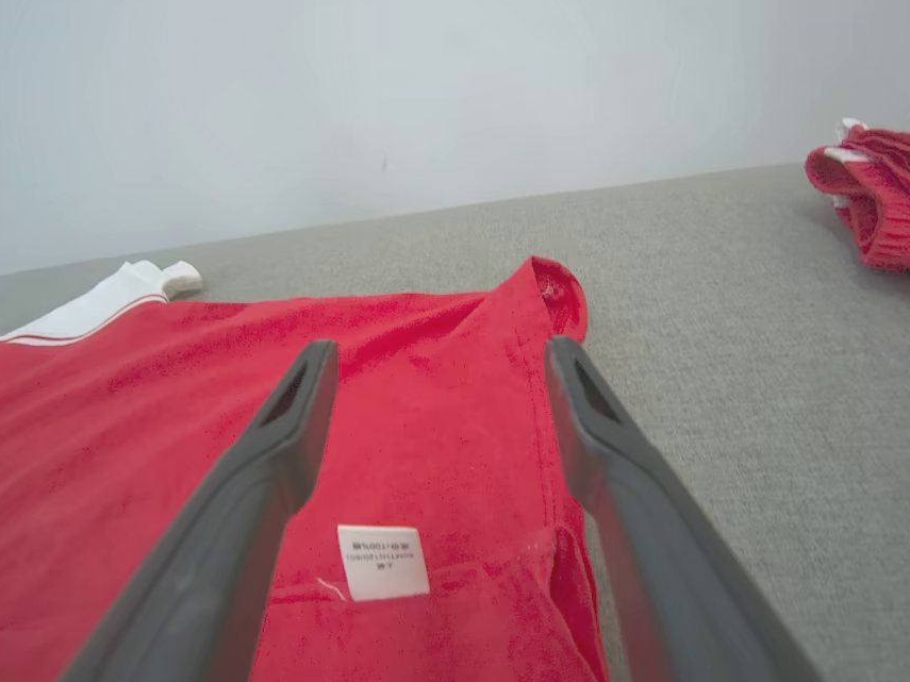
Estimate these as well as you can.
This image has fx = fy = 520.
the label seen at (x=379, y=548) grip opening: 0.025 m
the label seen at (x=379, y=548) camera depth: 0.167 m
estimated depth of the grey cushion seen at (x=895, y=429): 0.200 m
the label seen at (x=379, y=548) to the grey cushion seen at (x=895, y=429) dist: 0.204 m
